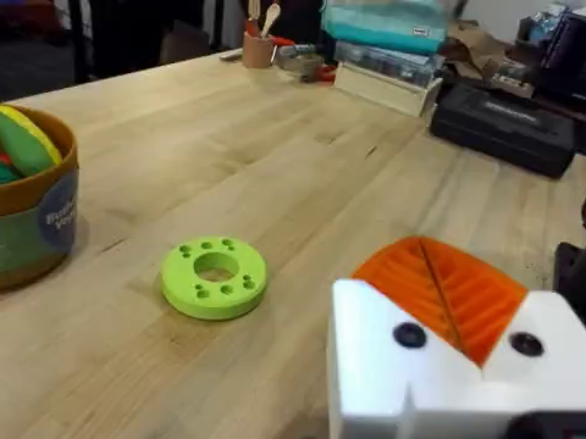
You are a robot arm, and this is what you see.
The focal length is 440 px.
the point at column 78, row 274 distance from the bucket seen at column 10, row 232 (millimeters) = 68
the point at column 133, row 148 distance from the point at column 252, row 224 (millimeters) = 185
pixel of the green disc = column 215, row 277
